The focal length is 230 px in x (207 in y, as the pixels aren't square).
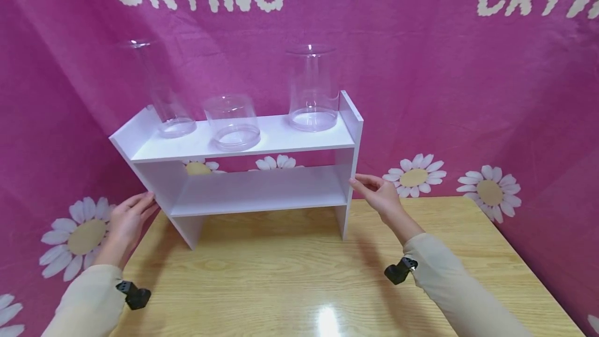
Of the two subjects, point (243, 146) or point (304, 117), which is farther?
point (304, 117)

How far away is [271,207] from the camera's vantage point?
0.541 m

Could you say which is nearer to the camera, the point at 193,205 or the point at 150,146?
the point at 150,146

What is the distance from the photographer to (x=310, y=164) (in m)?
0.654

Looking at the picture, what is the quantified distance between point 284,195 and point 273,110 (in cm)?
22.9

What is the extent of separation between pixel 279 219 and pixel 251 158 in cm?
22.2

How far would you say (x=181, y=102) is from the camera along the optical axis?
0.468 meters

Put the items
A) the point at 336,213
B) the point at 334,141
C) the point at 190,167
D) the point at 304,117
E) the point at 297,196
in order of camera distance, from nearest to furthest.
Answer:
the point at 334,141 → the point at 304,117 → the point at 297,196 → the point at 190,167 → the point at 336,213

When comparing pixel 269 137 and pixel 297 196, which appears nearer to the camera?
pixel 269 137

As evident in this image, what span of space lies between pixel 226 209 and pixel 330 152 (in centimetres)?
31.7

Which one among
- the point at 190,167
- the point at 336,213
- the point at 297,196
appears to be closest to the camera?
the point at 297,196

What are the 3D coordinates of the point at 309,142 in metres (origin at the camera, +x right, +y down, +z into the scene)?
(0.026, -0.053, 0.430)

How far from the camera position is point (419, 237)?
366 millimetres

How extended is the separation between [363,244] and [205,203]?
420mm

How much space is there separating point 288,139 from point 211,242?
419mm

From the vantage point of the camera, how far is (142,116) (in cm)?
43.8

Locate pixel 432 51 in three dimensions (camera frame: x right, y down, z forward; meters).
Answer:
(0.273, -0.259, 0.468)

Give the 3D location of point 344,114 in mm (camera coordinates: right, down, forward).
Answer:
(103, -125, 489)

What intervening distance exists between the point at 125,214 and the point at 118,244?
0.186 ft

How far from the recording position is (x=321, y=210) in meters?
0.720

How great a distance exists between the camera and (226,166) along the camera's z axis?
63.9 centimetres

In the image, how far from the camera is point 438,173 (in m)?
0.675

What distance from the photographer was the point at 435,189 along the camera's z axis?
28.09 inches
